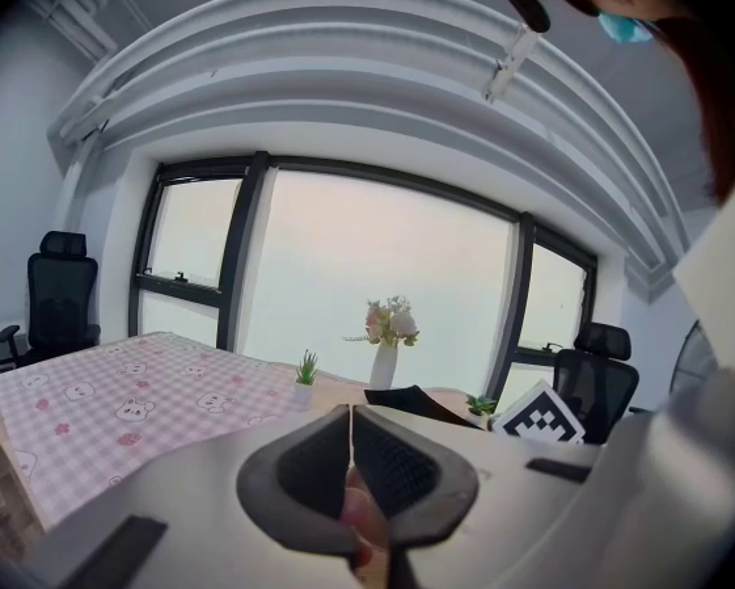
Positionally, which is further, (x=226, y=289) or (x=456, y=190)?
(x=456, y=190)

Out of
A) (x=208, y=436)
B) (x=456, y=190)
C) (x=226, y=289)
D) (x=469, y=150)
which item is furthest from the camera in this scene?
(x=456, y=190)

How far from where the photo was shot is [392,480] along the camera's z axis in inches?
2.65

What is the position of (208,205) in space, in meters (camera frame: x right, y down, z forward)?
(-1.019, -0.606, 1.015)

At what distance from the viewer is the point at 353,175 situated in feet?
3.51

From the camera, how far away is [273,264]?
1072 millimetres

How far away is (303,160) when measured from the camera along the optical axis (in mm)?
1021

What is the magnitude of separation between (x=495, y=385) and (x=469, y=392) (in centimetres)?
17.5

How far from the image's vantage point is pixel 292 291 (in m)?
1.08

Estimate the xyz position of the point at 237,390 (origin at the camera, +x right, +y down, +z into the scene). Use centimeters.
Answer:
(-35.8, 26.4, 44.6)

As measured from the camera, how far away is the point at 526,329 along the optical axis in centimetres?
115.0

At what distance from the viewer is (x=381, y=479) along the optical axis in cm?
7.4

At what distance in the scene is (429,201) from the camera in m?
1.12

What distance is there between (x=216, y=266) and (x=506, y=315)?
72.75 inches

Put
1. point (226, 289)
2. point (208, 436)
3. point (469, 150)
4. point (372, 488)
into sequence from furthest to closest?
point (226, 289) > point (469, 150) > point (208, 436) > point (372, 488)

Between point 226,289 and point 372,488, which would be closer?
point 372,488

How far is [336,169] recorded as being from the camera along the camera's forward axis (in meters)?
1.04

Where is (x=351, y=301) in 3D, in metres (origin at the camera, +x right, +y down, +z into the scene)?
(-0.087, 0.036, 1.096)

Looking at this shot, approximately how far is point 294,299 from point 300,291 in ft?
0.20

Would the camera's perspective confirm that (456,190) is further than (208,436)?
Yes

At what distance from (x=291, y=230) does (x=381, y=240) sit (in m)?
0.52

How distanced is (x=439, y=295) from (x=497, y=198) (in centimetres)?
70.6

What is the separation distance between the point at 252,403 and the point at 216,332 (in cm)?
77.9
